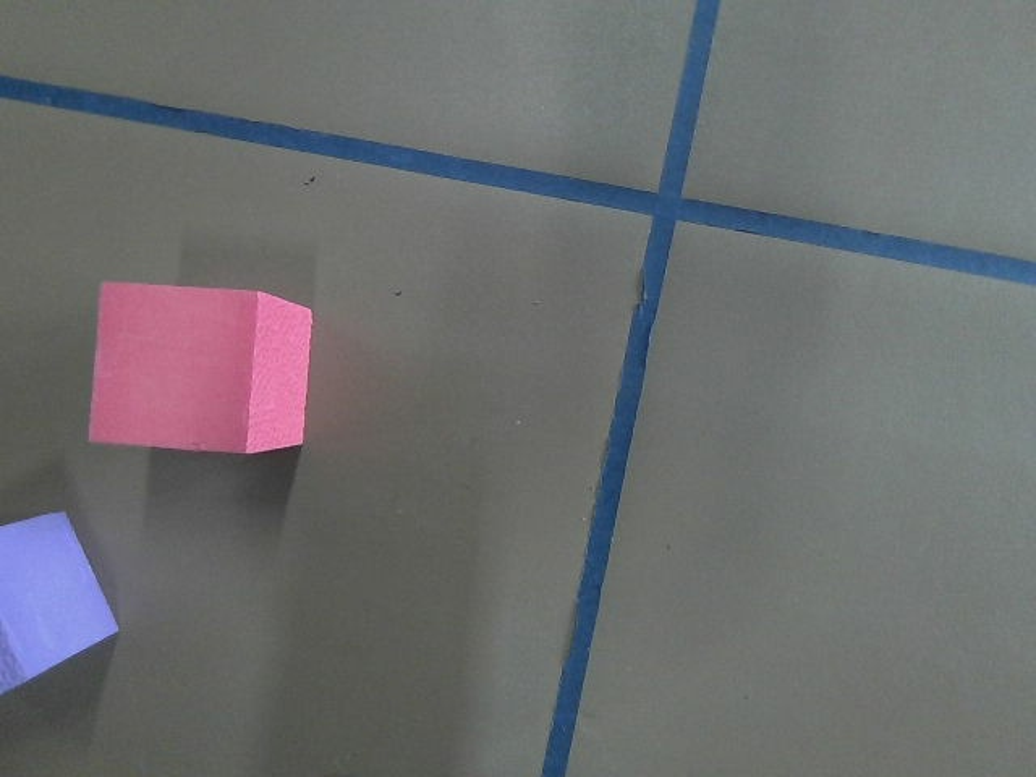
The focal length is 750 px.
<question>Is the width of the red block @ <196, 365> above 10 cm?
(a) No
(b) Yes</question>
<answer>(a)</answer>
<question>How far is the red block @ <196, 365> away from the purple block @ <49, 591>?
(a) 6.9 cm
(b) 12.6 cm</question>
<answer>(b)</answer>
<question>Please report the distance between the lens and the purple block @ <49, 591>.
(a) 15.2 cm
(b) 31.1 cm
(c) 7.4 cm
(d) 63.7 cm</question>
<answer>(b)</answer>
